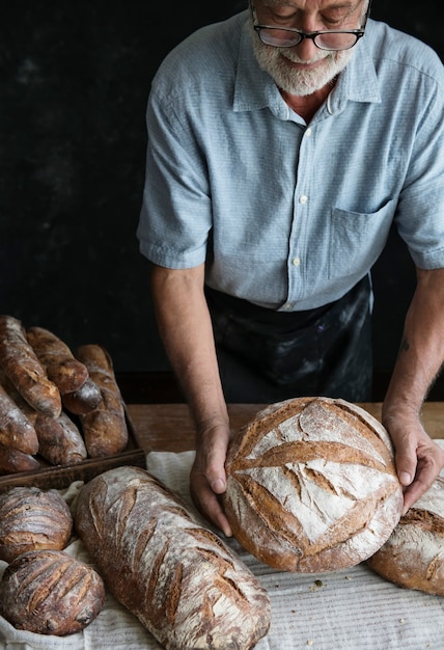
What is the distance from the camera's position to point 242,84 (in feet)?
6.78

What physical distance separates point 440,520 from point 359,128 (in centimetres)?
96

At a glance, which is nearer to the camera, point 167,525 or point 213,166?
point 167,525

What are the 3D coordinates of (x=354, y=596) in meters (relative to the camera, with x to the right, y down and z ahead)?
(0.27, 0.56, 1.75)

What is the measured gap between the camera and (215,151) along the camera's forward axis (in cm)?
211

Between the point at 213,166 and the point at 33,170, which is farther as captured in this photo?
the point at 33,170

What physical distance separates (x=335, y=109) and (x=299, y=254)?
0.39 meters

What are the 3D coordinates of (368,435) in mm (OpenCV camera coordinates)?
(314, 236, 1812)

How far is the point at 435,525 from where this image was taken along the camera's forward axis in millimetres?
1764

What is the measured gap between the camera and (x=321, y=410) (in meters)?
1.83

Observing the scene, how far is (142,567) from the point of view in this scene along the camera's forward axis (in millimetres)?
1657

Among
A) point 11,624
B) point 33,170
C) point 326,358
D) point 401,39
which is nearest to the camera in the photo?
point 11,624

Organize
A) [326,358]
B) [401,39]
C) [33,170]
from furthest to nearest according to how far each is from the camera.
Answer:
[33,170], [326,358], [401,39]

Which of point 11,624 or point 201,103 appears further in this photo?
point 201,103

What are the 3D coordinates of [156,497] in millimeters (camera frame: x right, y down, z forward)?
(-140, 368, 1807)

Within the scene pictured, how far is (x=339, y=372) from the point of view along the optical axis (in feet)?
8.79

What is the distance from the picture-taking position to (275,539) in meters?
1.68

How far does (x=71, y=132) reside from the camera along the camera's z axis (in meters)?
3.52

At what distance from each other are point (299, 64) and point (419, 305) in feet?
2.30

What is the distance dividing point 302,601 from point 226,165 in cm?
106

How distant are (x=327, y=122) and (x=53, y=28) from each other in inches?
66.8

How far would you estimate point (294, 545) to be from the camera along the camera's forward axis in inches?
65.6

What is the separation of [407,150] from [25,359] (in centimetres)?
107
